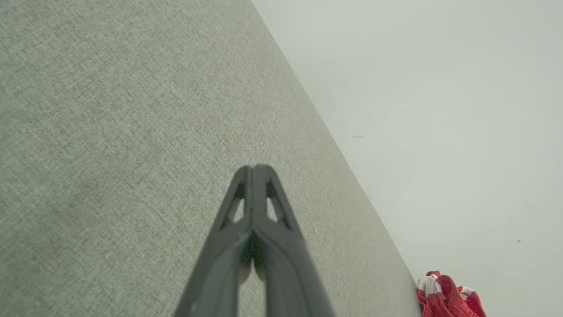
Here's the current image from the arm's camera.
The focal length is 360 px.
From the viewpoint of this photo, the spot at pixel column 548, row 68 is 55.7 cm away.
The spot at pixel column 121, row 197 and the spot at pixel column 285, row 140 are 16.9 cm apart.
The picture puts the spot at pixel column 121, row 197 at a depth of 14.3 cm.
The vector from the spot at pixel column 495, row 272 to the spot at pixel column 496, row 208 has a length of 18.3 cm.
